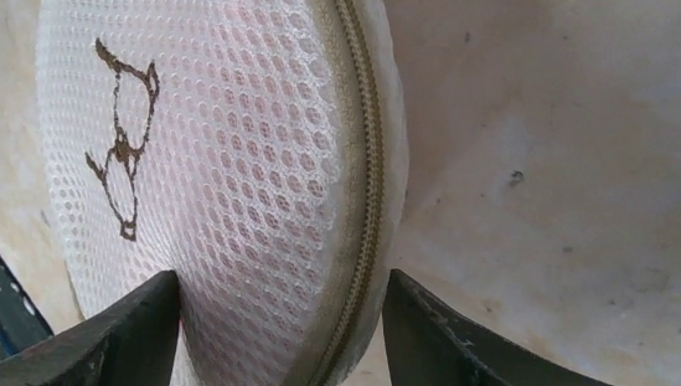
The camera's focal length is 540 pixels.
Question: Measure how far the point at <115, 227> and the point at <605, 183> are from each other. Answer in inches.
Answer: 5.5 inches.

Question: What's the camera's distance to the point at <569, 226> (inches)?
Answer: 6.4 inches.

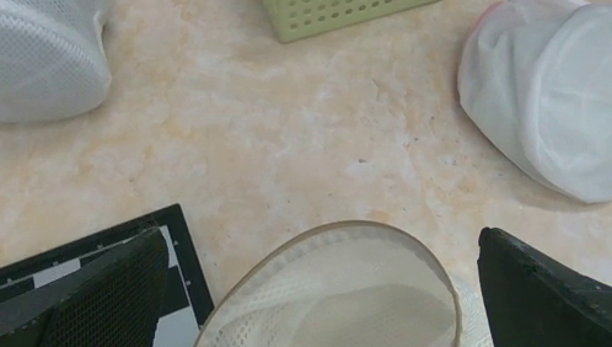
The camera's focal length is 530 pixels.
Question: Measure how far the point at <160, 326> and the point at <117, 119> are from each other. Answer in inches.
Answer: 8.5 inches.

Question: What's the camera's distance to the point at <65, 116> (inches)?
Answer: 19.5 inches.

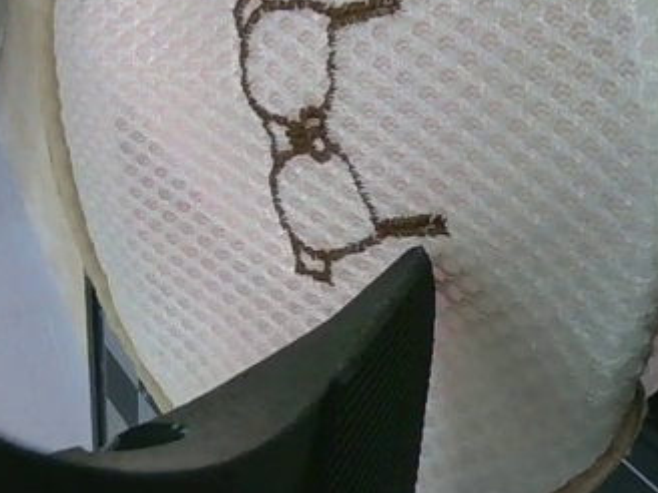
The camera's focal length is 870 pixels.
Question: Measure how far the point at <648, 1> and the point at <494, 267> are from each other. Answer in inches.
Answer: 2.0 inches.

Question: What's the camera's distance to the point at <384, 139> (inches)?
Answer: 5.8 inches.

